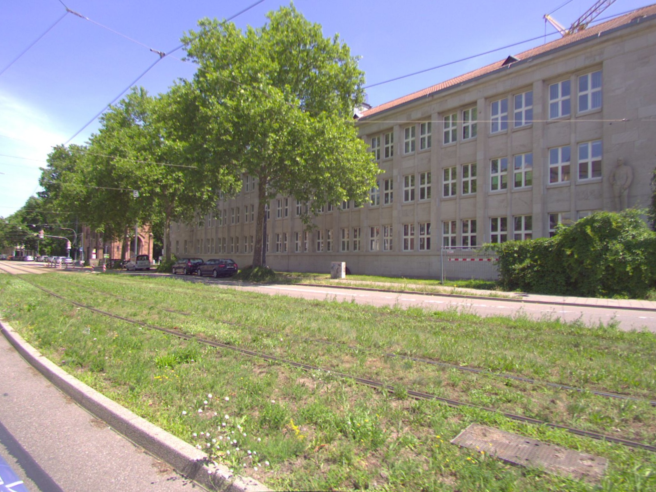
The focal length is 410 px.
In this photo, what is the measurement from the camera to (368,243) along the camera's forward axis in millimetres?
32859

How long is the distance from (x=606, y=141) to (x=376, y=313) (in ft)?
57.3

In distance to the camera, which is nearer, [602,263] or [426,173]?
[602,263]

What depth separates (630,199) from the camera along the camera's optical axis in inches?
792

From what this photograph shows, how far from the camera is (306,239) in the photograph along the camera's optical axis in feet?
127

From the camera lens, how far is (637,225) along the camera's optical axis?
16289 millimetres

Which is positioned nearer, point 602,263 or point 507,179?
point 602,263

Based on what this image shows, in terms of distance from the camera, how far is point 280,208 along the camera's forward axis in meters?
42.4

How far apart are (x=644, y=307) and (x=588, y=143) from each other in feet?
39.0

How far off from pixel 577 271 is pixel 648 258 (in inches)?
87.3

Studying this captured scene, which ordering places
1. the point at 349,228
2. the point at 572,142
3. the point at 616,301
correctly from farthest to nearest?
1. the point at 349,228
2. the point at 572,142
3. the point at 616,301

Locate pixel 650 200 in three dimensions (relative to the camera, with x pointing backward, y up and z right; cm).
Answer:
(-1957, 201, 1474)

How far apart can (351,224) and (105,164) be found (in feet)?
73.2

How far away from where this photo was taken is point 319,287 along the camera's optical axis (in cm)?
2097

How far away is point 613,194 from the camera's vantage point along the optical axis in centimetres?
2064

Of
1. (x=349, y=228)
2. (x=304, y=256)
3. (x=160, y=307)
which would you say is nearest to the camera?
(x=160, y=307)

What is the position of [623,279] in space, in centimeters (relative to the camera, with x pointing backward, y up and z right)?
(-1587, -121, 1097)

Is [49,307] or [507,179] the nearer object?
[49,307]

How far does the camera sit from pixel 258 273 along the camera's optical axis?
85.7 feet

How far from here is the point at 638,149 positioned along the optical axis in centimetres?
1997

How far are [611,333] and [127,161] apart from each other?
34.2 meters

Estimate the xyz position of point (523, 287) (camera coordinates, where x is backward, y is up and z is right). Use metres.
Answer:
(-18.18, -1.73, 8.43)

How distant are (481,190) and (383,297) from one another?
43.3 feet
